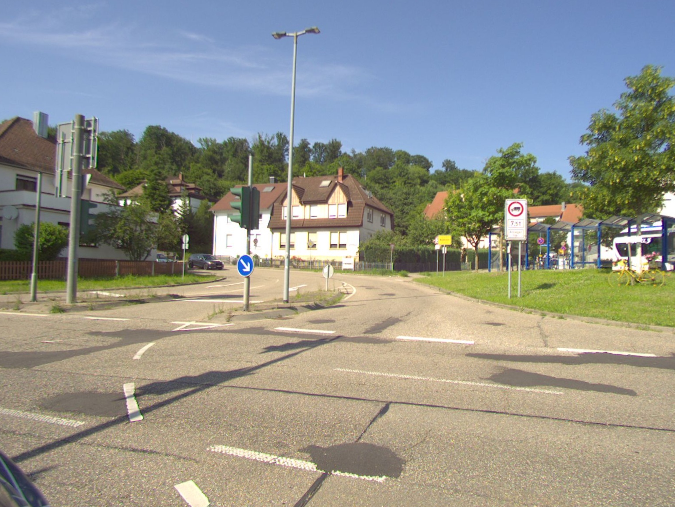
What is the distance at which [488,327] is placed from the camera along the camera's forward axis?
10624 millimetres

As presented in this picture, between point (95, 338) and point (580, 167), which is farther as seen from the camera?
point (580, 167)

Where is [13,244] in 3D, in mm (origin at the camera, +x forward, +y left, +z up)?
(27337, 19556, 511)

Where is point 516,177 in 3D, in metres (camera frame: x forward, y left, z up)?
(24.59, -10.20, 4.16)

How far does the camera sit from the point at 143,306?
16407 millimetres

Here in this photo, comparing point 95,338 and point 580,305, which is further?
point 580,305

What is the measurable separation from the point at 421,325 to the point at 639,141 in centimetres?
1217

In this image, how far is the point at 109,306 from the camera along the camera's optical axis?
15299mm

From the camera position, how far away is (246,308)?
50.3 feet

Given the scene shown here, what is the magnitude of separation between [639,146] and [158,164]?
200ft

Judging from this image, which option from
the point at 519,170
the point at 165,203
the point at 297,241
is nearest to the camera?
the point at 519,170

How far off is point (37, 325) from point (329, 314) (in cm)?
757

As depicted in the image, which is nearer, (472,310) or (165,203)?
(472,310)

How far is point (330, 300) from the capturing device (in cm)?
1715

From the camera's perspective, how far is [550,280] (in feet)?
67.6

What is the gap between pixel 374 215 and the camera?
52157 millimetres

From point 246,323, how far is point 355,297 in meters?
8.86

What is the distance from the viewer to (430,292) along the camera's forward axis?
25023 millimetres

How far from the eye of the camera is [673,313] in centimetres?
1083

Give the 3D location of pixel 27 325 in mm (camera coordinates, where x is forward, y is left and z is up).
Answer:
(11401, 7804, -1760)

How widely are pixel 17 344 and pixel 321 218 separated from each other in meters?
41.7

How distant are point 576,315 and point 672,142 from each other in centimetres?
869

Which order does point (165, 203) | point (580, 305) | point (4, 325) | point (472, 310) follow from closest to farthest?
point (4, 325), point (580, 305), point (472, 310), point (165, 203)
